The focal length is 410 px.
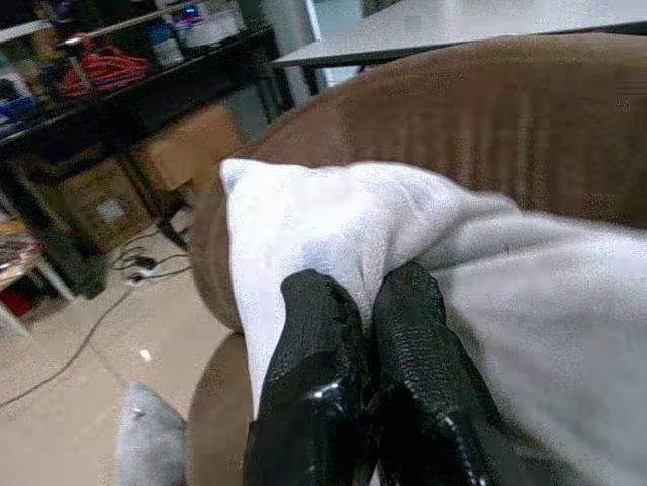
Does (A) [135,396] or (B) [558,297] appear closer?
(B) [558,297]

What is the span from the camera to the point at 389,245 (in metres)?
0.095

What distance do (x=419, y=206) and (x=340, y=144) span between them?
0.608 m

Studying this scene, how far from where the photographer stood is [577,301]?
3.28 inches

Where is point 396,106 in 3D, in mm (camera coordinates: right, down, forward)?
(117, -216, 664)

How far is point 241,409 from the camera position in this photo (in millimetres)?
616

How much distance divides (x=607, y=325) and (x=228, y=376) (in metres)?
0.685

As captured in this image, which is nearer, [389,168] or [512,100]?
[389,168]

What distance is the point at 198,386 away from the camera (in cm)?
71.6

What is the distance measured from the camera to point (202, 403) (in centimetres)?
67.1

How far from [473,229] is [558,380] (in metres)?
0.043

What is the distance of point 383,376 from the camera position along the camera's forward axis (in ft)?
0.217

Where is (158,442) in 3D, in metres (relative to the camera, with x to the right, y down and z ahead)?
(-0.267, 0.324, 0.653)

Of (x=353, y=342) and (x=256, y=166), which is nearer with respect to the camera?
(x=353, y=342)

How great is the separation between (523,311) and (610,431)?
2.6 centimetres

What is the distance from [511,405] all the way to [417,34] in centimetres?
91.5

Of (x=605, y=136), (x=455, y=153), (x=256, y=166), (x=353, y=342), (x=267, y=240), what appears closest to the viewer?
(x=353, y=342)

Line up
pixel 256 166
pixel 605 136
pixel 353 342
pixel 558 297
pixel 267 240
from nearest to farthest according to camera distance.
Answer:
pixel 353 342
pixel 558 297
pixel 267 240
pixel 256 166
pixel 605 136

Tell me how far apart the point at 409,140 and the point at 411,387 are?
63.1 centimetres

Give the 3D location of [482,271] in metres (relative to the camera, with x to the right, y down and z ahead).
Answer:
(0.039, 0.008, 0.100)

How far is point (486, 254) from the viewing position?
10.6 cm

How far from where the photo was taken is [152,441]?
0.651 meters

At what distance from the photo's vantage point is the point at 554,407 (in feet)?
0.267
